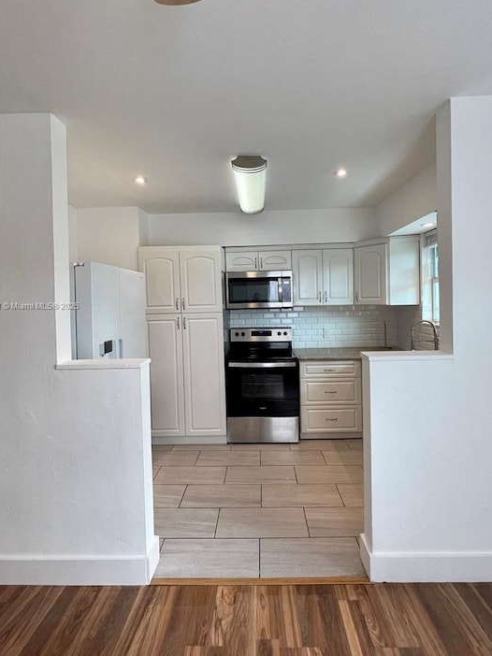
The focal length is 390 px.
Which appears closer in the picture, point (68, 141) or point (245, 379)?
point (68, 141)

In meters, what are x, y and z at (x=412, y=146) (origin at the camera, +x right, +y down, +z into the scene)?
(1.03, -1.13, 2.30)

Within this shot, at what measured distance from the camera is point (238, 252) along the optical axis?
4061 mm

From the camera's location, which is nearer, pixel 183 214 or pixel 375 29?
pixel 375 29

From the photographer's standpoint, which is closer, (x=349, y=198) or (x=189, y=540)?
(x=189, y=540)

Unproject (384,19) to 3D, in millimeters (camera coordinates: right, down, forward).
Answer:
(468, -1042, 1234)

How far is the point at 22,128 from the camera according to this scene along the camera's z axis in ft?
6.24

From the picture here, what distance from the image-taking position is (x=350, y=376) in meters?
3.82

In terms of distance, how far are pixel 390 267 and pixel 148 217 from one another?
2.50m

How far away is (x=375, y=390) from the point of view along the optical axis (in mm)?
1905

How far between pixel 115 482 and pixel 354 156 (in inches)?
93.7

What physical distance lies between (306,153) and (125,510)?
227 centimetres

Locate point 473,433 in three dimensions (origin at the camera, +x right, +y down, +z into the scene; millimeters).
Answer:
(1113, 512, 1893)

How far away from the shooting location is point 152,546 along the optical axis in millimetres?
2080

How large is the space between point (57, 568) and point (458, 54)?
114 inches

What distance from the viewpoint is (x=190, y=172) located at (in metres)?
2.74

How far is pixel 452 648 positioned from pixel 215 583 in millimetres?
1031

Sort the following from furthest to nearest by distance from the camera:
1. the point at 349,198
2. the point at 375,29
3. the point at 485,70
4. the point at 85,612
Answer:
1. the point at 349,198
2. the point at 85,612
3. the point at 485,70
4. the point at 375,29

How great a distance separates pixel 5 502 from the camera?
2.00 m

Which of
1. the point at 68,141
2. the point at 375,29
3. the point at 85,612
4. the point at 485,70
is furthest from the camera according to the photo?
the point at 68,141

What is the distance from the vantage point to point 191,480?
3.07 m

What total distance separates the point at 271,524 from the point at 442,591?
3.12 feet

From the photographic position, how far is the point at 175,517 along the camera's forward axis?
2557 millimetres
